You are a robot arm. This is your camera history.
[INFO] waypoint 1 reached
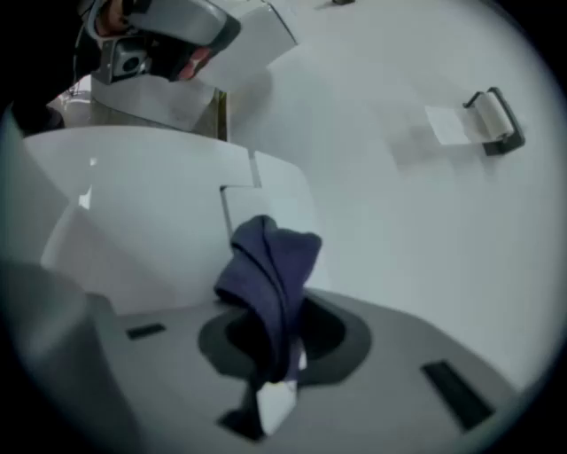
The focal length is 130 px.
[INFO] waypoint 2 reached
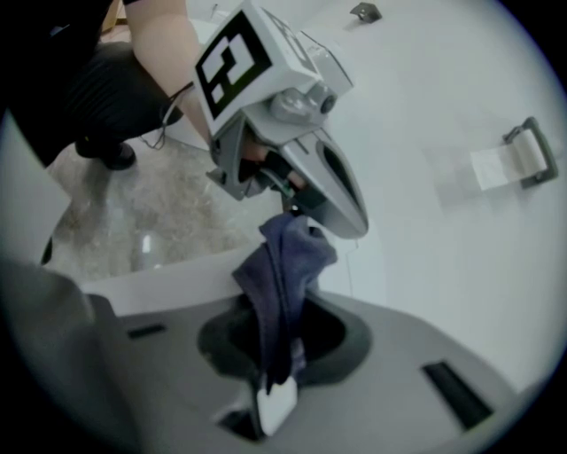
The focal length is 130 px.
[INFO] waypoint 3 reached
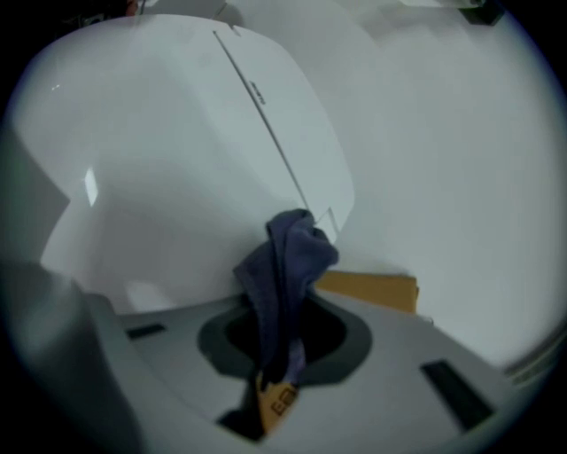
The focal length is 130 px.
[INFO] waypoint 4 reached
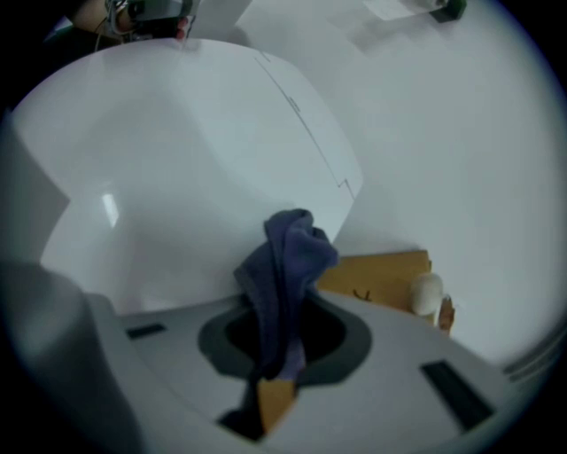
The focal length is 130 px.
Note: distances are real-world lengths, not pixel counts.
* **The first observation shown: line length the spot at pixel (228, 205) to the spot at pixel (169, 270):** 7 centimeters
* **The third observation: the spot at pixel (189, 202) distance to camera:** 7 centimeters
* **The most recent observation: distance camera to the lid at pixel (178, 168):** 8 centimeters
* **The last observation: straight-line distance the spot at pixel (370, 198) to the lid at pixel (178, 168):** 55 centimeters
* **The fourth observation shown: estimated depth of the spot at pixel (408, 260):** 39 centimeters
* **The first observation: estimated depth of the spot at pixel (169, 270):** 7 centimeters
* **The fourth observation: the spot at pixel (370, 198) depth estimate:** 45 centimeters
